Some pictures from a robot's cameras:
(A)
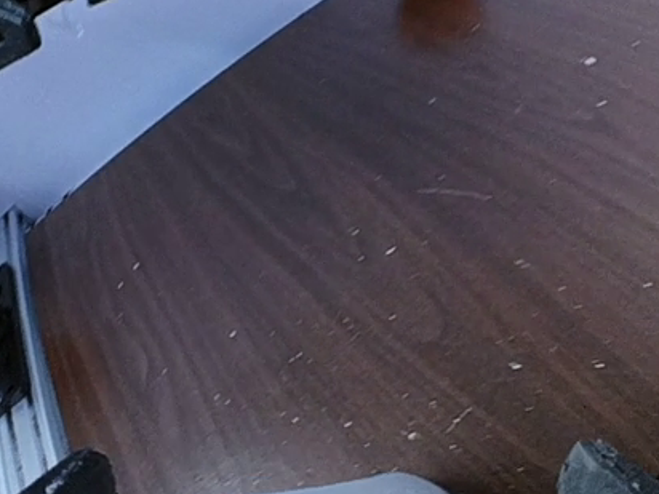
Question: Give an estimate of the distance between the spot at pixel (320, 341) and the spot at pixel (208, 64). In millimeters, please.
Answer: 468

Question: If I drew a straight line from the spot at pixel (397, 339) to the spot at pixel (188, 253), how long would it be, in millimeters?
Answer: 207

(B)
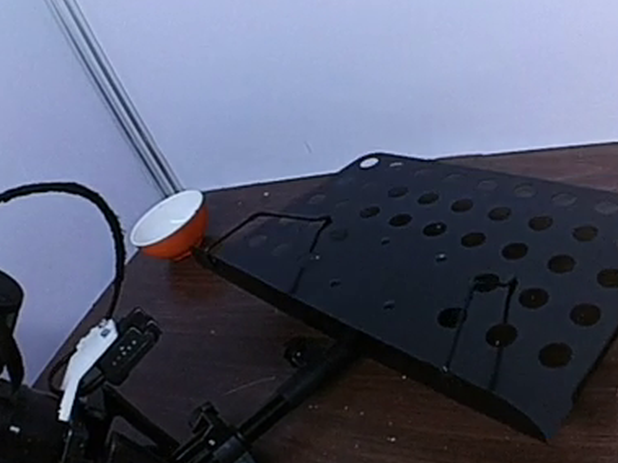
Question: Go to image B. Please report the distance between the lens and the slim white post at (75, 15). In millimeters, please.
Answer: 803

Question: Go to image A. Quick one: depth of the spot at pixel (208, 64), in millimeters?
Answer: 675

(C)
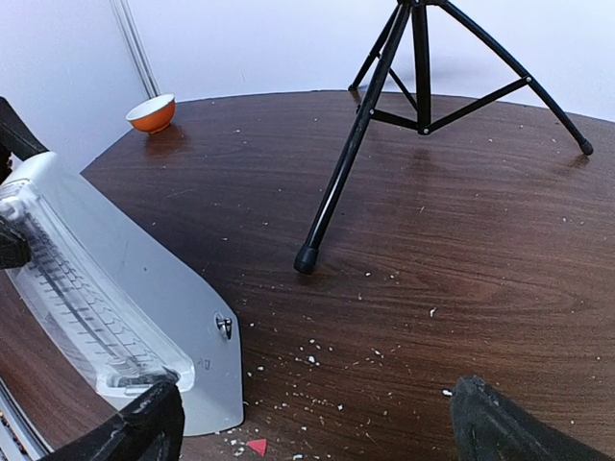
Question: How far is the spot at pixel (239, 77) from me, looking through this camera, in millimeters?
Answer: 681

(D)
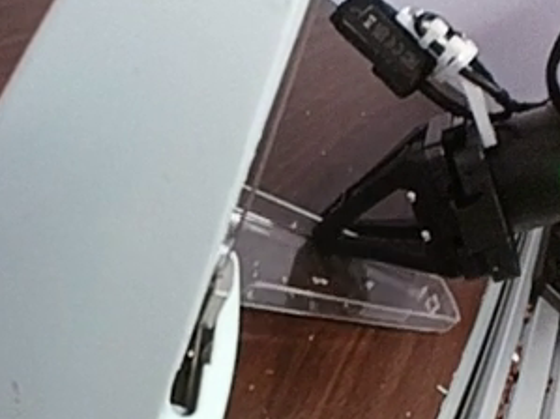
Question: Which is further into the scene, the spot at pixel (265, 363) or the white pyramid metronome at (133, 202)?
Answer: spot at pixel (265, 363)

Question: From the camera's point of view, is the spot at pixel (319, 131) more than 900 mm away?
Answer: no

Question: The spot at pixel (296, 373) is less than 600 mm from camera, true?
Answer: yes

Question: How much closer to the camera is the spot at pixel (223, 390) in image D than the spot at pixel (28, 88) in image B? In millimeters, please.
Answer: 592

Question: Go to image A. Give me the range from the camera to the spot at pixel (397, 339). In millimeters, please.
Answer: 332

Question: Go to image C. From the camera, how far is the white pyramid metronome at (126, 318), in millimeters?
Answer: 142

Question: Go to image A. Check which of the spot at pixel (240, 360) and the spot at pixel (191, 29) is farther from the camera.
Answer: spot at pixel (191, 29)

